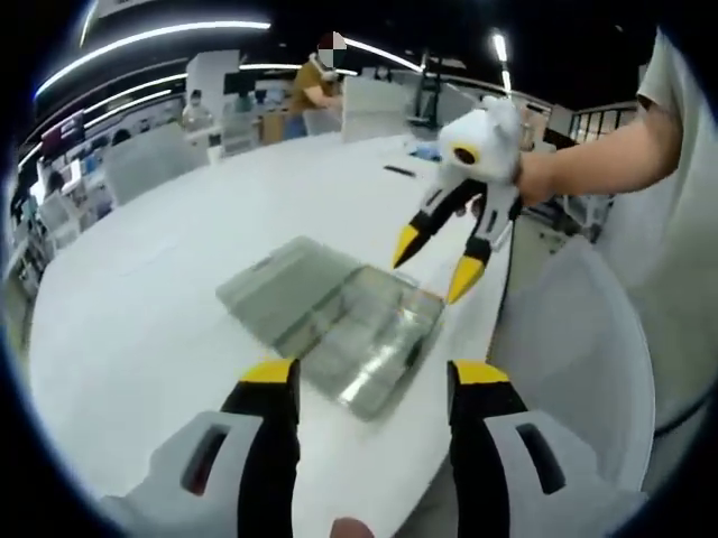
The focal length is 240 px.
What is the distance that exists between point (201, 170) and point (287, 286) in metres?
0.895

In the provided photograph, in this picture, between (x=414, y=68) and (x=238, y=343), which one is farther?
(x=414, y=68)

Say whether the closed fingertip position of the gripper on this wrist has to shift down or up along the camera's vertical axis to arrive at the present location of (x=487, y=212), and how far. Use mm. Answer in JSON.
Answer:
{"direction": "up", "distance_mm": 98}

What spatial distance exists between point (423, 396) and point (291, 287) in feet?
0.672

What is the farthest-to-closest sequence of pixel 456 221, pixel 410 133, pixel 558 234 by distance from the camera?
1. pixel 558 234
2. pixel 410 133
3. pixel 456 221

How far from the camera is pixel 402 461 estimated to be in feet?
0.536

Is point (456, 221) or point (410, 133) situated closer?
point (456, 221)

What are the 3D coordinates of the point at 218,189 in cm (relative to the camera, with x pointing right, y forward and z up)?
(-46.7, 60.5, 21.9)

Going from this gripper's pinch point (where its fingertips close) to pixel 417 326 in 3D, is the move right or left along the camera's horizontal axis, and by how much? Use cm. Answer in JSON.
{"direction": "right", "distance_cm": 5.3}

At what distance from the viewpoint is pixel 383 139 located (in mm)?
1309

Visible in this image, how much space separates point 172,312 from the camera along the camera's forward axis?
25.8cm

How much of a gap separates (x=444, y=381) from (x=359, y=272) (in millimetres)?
171

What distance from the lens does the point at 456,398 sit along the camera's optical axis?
79mm

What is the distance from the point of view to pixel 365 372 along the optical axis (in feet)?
0.780

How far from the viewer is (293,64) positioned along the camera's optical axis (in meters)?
2.873

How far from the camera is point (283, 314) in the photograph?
25.4 cm

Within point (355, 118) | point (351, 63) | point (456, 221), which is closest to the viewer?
point (456, 221)

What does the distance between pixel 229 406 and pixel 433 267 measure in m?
0.368

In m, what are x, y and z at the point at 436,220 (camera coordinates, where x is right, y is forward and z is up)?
(0.074, 0.253, 0.045)

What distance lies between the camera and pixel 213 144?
2095mm

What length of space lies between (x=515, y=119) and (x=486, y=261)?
135 millimetres

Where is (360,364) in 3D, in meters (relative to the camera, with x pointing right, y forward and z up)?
(-0.010, 0.245, -0.114)

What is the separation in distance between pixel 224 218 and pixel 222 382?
39.4 cm

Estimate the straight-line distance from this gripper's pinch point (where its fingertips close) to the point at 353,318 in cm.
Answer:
17.1

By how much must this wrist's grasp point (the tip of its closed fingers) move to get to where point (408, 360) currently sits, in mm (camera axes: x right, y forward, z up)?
(40, 88, -45)

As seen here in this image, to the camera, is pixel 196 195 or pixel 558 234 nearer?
pixel 196 195

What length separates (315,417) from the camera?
0.194m
